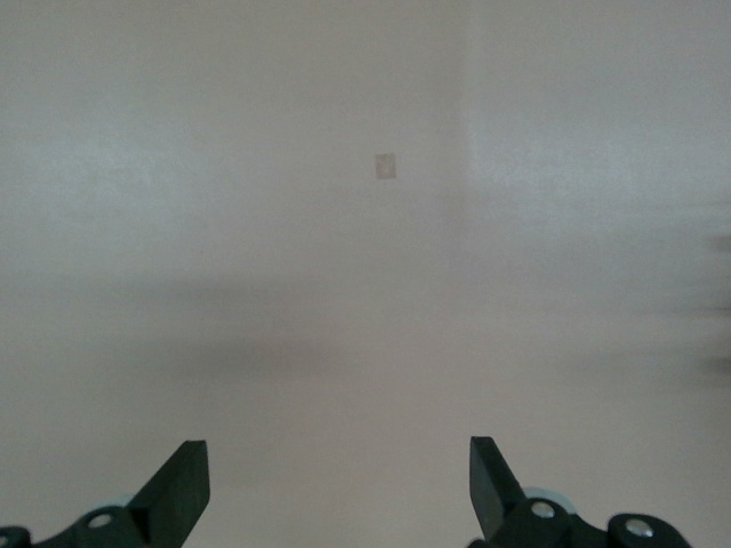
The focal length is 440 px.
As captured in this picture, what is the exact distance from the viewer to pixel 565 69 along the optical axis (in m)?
0.51

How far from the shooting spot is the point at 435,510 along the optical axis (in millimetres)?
583

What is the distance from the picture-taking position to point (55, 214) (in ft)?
1.81

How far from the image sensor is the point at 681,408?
555 mm

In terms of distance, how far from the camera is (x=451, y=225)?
0.54 meters

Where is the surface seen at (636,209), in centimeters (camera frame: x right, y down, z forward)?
(32.2, -8.4, 52.9)

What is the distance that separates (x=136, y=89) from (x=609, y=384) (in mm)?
689

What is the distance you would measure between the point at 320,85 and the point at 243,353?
1.129ft

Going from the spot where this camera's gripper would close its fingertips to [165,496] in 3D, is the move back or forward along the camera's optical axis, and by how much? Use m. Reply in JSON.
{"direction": "back", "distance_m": 0.046}

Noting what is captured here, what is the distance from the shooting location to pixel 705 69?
50.7cm

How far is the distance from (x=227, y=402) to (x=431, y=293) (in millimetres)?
298

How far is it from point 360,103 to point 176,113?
8.80 inches

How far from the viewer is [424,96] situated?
52.2cm

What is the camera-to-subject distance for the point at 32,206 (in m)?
0.55

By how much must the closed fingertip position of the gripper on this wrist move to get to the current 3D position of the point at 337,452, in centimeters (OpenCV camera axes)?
(-3.1, 16.5, 41.4)

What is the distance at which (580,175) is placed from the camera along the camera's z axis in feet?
1.73

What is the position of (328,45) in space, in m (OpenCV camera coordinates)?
(-0.048, -0.276, 0.518)

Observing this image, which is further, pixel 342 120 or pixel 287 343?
pixel 287 343

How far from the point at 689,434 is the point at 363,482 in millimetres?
422

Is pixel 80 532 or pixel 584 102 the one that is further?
pixel 584 102

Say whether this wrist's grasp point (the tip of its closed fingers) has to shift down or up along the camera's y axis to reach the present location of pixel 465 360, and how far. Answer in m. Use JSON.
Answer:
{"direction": "down", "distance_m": 0.040}

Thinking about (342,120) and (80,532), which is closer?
(80,532)

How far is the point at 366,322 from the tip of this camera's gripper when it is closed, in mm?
392

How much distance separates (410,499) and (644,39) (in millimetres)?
630

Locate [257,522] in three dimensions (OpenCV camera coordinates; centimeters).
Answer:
(-15.1, 32.9, 59.4)
